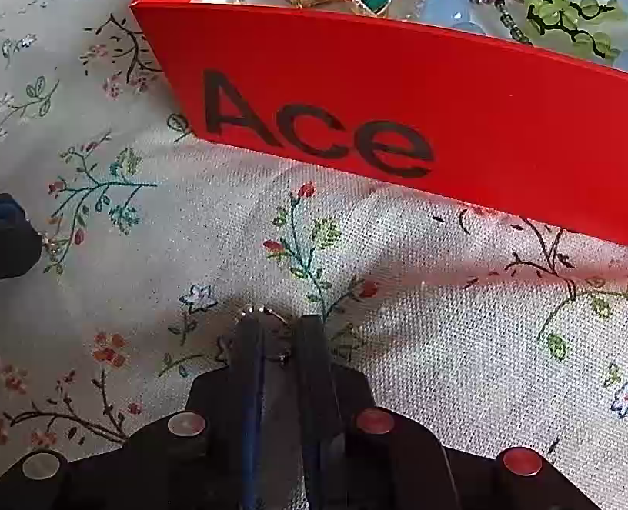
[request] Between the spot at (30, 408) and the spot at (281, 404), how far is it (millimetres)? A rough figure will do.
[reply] About 74 mm
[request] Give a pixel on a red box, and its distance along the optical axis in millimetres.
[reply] (509, 148), 102 mm
